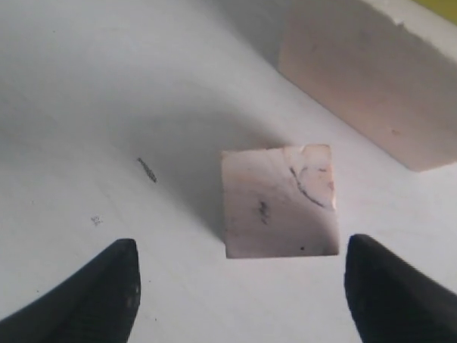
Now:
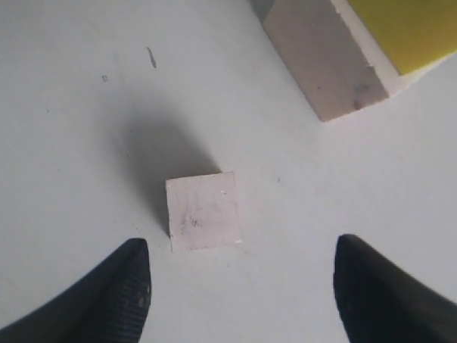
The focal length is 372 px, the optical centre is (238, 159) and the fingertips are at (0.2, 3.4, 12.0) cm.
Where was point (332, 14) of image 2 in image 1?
[387, 26]
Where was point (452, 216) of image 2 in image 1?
out of view
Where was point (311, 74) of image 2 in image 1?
[376, 117]
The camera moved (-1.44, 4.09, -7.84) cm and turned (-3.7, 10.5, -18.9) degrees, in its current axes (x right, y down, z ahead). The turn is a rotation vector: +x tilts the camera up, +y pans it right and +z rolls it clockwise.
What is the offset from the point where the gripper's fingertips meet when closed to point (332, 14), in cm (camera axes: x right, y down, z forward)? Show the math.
Same point in image 1: (387, 26)
Lens distortion: small
Corrected for the turn = (387, 26) rotated by (3.7, -10.5, 18.9) degrees = (352, 51)
Parallax in y = 51 - 14 = 37 px
Pixels from centre = 51 - 159 = -108 px
Depth = (focal length × move down - pixels from centre × move ahead) / parallax = (372 × 4.09 - (-108) × (-7.84)) / 37 = (1521.48 - 846.72) / 37 = 674.76 / 37 = 18.2 cm
Right of the camera = (x - centre x) × depth / focal length = (332 - 238) × 18.2 / 372 = 4.6 cm
Down from the camera = (y - centre y) × depth / focal length = (14 - 159) × 18.2 / 372 = -7.1 cm
From the fingertips = (right, down, depth) - fingertips = (4.6, -7.1, 18.2) - (0.2, 3.4, 12.0) = (4.4, -10.5, 6.2) cm
Between the fingers? no
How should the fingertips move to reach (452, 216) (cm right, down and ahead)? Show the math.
Same point in image 1: out of view, so can't triangulate
Depth by eye ≈ 27.6 cm
Right of the camera ≈ 15.7 cm
Down from the camera ≈ 4.2 cm
From the fingertips = (right, down, depth) - fingertips = (15.7, 4.2, 27.6) - (0.2, 3.4, 12.0) = (15.5, 0.8, 15.6) cm
Between the fingers? no
